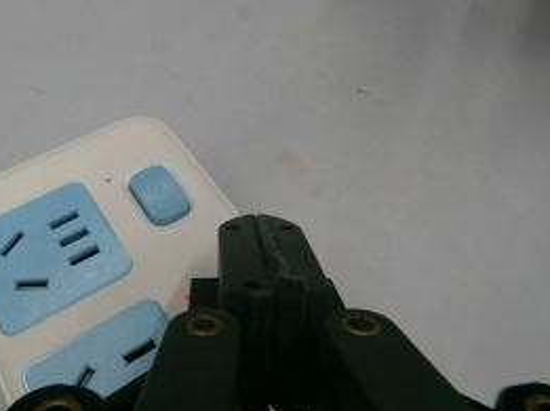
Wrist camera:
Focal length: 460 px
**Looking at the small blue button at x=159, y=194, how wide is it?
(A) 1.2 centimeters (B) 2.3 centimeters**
A

